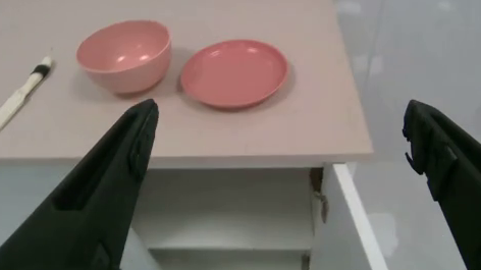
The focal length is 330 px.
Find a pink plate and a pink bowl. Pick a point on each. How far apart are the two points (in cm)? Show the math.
Pink plate: at (234, 73), depth ≈ 55.3 cm
Pink bowl: at (123, 53), depth ≈ 56.9 cm
Difference in the image plane ≈ 19.6 cm
Depth difference = 56.9 − 55.3 = 1.6 cm
Total distance = √(difference in the image plane² + depth difference²) = √(19.6² + 1.6²) = 19.7 cm
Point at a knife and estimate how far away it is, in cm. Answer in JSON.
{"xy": [3, 116], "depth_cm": 51.5}
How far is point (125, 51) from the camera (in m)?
0.570
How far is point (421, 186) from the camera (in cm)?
122.3
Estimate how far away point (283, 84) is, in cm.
52.1
